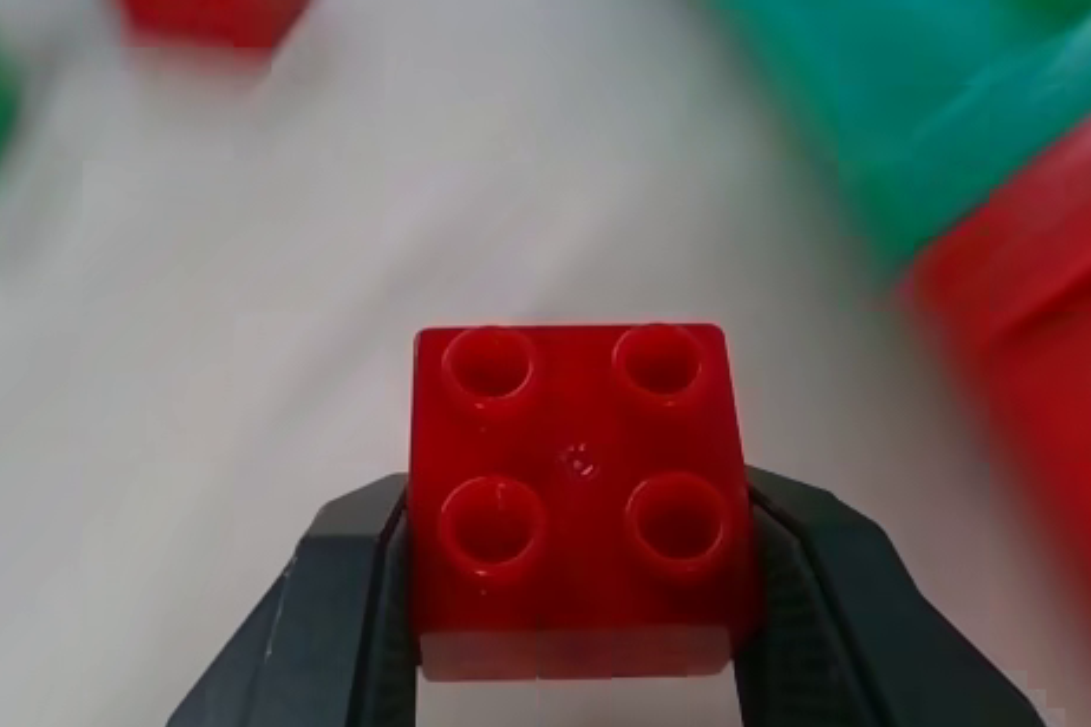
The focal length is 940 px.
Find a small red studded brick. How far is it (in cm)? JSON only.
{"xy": [582, 492], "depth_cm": 8.5}
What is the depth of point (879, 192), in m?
0.128
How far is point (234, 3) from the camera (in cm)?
18.5
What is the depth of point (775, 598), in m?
0.078
